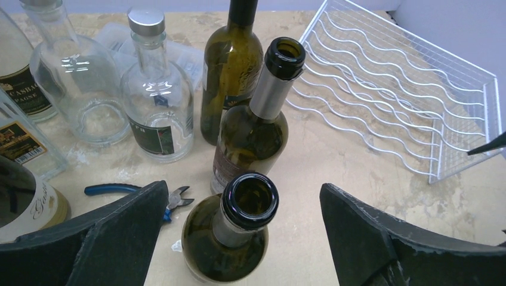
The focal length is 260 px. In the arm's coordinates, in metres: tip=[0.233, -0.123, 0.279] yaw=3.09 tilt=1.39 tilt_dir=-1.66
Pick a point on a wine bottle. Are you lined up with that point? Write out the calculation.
Wine bottle: at (231, 208)
Going straight down, the gripper lands at: (243, 186)
Error right in the picture ~ -0.009 m
Error up in the picture ~ -0.018 m
Picture right, in the arm's axes = (cos(yaw), sin(yaw)) = (cos(3.09), sin(3.09)) = (-0.999, 0.052)
Picture up, in the arm's axes = (-sin(yaw), cos(yaw)) = (-0.052, -0.999)
Move = error right * picture right + error up * picture up = -0.009 * (-0.999, 0.052) + (-0.018) * (-0.052, -0.999) = (0.010, 0.018) m
Goal = tip + move = (0.233, -0.123) + (0.010, 0.018) = (0.243, -0.105) m
Distance to move = sqrt(0.010**2 + 0.018**2) = 0.021 m
Lined up (within 0.02 m)? 0.021 >= 0.02, so no
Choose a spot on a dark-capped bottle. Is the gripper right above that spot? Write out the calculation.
Dark-capped bottle: at (253, 133)
Going straight down, the gripper lands at: (243, 186)
Error right in the picture ~ 0.019 m
Error up in the picture ~ 0.081 m
Picture right, in the arm's axes = (cos(yaw), sin(yaw)) = (cos(3.09), sin(3.09)) = (-0.999, 0.052)
Picture up, in the arm's axes = (-sin(yaw), cos(yaw)) = (-0.052, -0.999)
Move = error right * picture right + error up * picture up = 0.019 * (-0.999, 0.052) + 0.081 * (-0.052, -0.999) = (-0.023, -0.080) m
Goal = tip + move = (0.233, -0.123) + (-0.023, -0.080) = (0.210, -0.203) m
Distance to move = sqrt((-0.023)**2 + (-0.080)**2) = 0.083 m
Lined up (within 0.02 m)? 0.083 >= 0.02, so no
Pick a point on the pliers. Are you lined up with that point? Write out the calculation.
Pliers: at (102, 189)
Going straight down, the gripper lands at: (243, 186)
Error right in the picture ~ -0.166 m
Error up in the picture ~ 0.081 m
Picture right, in the arm's axes = (cos(yaw), sin(yaw)) = (cos(3.09), sin(3.09)) = (-0.999, 0.052)
Picture up, in the arm's axes = (-sin(yaw), cos(yaw)) = (-0.052, -0.999)
Move = error right * picture right + error up * picture up = -0.166 * (-0.999, 0.052) + 0.081 * (-0.052, -0.999) = (0.162, -0.090) m
Goal = tip + move = (0.233, -0.123) + (0.162, -0.090) = (0.395, -0.213) m
Distance to move = sqrt(0.162**2 + (-0.090)**2) = 0.185 m
Lined up (within 0.02 m)? 0.185 >= 0.02, so no
